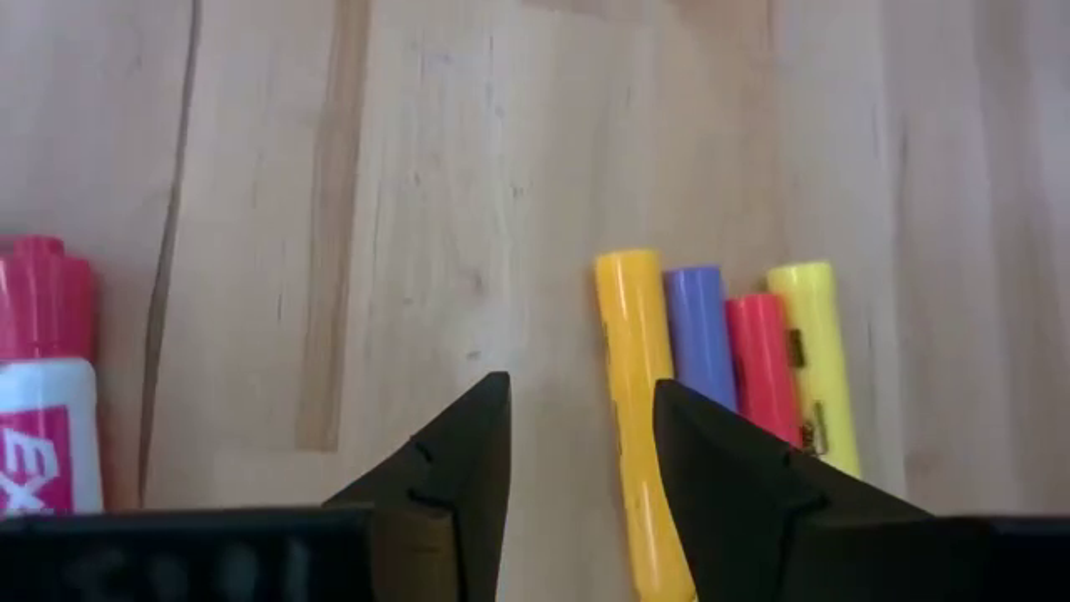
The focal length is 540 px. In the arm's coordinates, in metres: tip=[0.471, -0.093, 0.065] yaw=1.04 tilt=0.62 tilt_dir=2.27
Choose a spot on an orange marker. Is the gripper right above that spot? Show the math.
Orange marker: at (632, 385)
Where the gripper would land: (538, 409)
Error right in the image ~ 0.022 m
Error up in the image ~ 0.006 m
Image right, in the arm's axes = (cos(yaw), sin(yaw)) = (cos(1.04), sin(1.04)) = (0.506, 0.862)
Image up, in the arm's axes = (-sin(yaw), cos(yaw)) = (-0.862, 0.506)
Move = error right * image right + error up * image up = 0.022 * (0.506, 0.862) + 0.006 * (-0.862, 0.506) = (0.006, 0.022) m
New position = tip + move = (0.471, -0.093) + (0.006, 0.022) = (0.477, -0.071) m
Distance to move = sqrt(0.006**2 + 0.022**2) = 0.023 m
Lined up (within 0.02 m)? 0.023 >= 0.02, so no
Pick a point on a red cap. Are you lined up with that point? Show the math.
Red cap: at (45, 305)
Where the gripper would land: (538, 409)
Error right in the image ~ -0.114 m
Error up in the image ~ 0.020 m
Image right, in the arm's axes = (cos(yaw), sin(yaw)) = (cos(1.04), sin(1.04)) = (0.506, 0.862)
Image up, in the arm's axes = (-sin(yaw), cos(yaw)) = (-0.862, 0.506)
Move = error right * image right + error up * image up = -0.114 * (0.506, 0.862) + 0.020 * (-0.862, 0.506) = (-0.075, -0.088) m
New position = tip + move = (0.471, -0.093) + (-0.075, -0.088) = (0.396, -0.181) m
Distance to move = sqrt((-0.075)**2 + (-0.088)**2) = 0.116 m
Lined up (within 0.02 m)? 0.116 >= 0.02, so no
